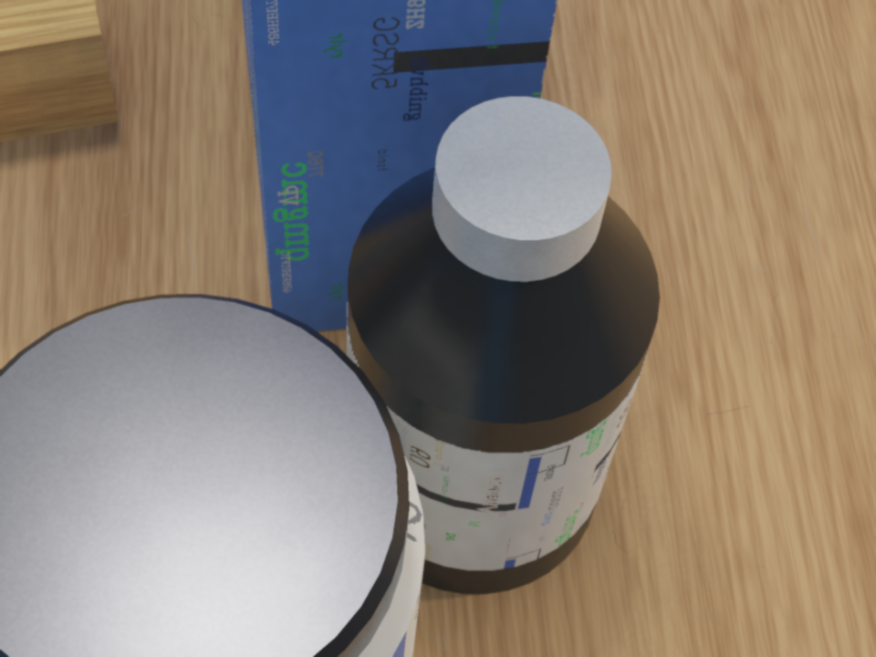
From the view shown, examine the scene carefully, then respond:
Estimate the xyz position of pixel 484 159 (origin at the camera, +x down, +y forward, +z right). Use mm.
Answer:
(-29, 275, 8)

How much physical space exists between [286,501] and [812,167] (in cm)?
23.1

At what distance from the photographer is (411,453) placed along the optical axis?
0.314 metres

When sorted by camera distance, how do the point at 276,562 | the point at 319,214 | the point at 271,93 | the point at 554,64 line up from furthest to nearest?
the point at 554,64
the point at 319,214
the point at 271,93
the point at 276,562

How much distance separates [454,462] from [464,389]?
0.024 metres

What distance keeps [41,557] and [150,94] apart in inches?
8.42

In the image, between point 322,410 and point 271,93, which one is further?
point 271,93

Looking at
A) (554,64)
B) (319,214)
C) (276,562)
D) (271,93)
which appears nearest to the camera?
(276,562)

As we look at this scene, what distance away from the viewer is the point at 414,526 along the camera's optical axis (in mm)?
270

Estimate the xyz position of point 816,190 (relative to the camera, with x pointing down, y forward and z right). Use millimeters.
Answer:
(-37, 429, 101)

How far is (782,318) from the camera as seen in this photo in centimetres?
40.9

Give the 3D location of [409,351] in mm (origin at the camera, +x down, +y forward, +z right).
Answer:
(4, 292, -5)

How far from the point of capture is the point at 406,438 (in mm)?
311

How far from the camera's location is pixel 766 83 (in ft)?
1.466

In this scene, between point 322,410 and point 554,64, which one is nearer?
point 322,410

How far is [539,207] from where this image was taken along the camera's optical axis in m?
0.270

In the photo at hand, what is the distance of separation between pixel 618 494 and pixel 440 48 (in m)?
0.124

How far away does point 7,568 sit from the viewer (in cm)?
24.3

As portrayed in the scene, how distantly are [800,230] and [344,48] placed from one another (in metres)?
0.164

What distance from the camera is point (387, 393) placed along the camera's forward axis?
30.3 cm

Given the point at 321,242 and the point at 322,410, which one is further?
the point at 321,242

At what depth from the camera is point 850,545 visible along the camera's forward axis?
378 mm

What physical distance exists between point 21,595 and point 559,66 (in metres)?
0.253
